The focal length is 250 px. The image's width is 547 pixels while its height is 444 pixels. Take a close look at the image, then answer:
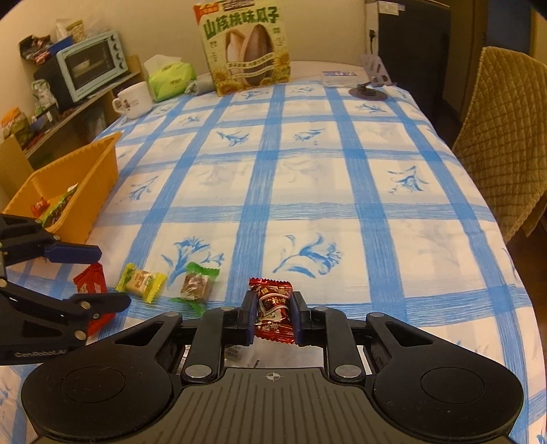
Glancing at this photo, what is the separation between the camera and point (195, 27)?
0.928 metres

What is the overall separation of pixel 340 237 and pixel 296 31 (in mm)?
1192

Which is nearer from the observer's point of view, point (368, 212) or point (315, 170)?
point (368, 212)

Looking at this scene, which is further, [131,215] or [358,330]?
[131,215]

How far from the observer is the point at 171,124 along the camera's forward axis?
0.468 meters

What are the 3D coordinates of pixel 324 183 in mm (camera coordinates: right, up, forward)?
(58, 60, 282)

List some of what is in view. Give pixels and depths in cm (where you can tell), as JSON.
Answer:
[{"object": "orange bin", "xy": [82, 178]}, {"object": "dark-red candy", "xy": [274, 313], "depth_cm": 12.8}]

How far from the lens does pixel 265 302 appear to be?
131mm

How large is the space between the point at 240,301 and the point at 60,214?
0.322 metres

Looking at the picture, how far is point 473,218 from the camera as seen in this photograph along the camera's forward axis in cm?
22.4

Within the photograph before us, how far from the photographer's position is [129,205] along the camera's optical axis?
30.5 centimetres

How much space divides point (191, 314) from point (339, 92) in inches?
20.64

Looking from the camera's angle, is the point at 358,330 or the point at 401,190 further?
the point at 401,190

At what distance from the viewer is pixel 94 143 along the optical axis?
328 millimetres

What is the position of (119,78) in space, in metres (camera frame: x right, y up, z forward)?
(-0.864, 0.892, 1.040)

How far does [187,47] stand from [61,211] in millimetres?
1215

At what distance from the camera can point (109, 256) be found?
0.813 ft

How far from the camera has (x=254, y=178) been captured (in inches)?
11.97
